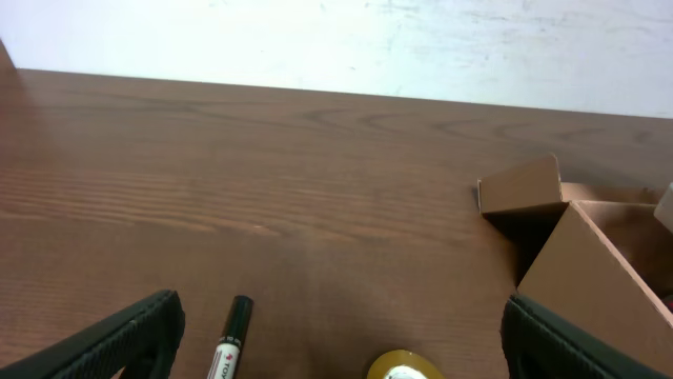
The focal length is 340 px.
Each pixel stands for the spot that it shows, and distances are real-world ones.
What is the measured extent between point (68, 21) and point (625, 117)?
36.70 inches

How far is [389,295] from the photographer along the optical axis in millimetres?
283

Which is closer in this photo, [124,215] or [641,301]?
[641,301]

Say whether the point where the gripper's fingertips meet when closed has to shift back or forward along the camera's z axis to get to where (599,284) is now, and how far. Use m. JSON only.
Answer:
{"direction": "forward", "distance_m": 0.105}

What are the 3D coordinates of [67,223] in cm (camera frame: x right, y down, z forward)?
(-25.6, 3.1, 31.8)

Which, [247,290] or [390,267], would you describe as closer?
[247,290]

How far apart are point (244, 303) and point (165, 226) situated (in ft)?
0.41

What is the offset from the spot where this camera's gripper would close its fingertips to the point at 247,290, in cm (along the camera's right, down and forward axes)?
(-7.3, 4.7, 18.2)

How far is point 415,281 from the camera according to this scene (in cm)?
29.5

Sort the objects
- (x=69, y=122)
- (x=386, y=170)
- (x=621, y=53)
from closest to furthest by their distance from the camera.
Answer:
(x=386, y=170) < (x=69, y=122) < (x=621, y=53)

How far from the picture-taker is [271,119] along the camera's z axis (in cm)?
50.1

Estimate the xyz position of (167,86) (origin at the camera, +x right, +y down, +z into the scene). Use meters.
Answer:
(-0.284, -0.172, 0.563)

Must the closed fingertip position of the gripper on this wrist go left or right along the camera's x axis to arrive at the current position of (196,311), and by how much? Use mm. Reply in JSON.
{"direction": "left", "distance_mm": 108}

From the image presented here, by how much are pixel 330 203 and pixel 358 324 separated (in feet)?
0.46

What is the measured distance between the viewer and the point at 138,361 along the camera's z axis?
82mm

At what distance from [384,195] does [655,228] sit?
0.23 metres

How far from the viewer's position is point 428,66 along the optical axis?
552 millimetres

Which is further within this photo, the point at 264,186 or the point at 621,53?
the point at 621,53

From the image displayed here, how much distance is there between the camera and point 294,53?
0.54 metres

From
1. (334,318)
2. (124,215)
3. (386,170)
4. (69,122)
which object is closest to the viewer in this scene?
(334,318)

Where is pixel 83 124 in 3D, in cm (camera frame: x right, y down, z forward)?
(-34.5, -8.8, 45.5)

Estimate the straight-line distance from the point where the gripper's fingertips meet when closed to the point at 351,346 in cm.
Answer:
17.1

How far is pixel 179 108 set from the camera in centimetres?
50.8

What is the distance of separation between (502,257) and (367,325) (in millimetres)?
153

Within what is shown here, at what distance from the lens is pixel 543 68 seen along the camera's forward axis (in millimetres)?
550

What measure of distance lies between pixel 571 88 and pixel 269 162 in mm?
518

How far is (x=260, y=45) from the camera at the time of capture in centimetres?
53.4
